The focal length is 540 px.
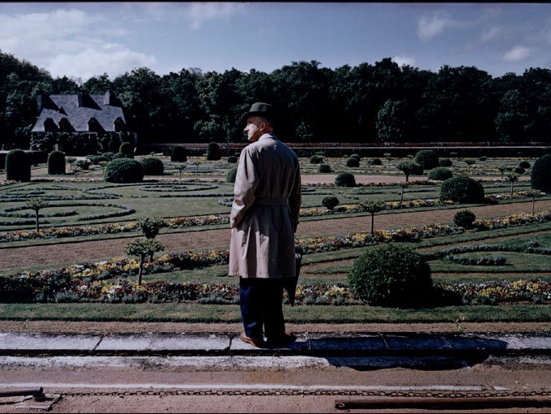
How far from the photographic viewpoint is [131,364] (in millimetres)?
4226

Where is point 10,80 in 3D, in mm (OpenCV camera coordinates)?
(-13390, -6358, 27240)

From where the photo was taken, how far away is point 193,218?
13.5 metres

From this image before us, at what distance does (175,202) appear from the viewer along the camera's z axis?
17158mm

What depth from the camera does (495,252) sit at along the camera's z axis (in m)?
10.1

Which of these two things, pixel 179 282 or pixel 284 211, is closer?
pixel 284 211

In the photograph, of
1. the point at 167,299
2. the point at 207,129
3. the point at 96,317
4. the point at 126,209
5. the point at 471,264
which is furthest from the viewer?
the point at 207,129

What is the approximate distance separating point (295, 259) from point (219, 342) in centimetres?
97

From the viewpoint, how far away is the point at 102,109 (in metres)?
47.8

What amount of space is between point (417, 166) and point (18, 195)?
18.2m

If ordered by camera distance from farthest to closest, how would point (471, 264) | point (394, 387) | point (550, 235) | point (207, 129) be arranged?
point (207, 129) > point (550, 235) > point (471, 264) > point (394, 387)

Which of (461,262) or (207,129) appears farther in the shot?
(207,129)

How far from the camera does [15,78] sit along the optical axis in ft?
91.9

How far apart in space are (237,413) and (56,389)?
133 centimetres

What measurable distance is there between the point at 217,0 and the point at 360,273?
4.33m

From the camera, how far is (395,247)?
257 inches

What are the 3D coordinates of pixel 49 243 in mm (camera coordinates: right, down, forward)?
(-4559, 728, 10917)

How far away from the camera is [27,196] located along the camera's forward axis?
1845 centimetres

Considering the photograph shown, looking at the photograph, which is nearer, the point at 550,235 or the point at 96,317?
the point at 96,317

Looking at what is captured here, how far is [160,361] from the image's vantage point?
4288 millimetres

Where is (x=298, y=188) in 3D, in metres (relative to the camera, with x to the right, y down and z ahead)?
(0.19, -0.15, 4.46)

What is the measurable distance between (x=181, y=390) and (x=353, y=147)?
139 feet

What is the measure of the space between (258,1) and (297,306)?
4.07 meters
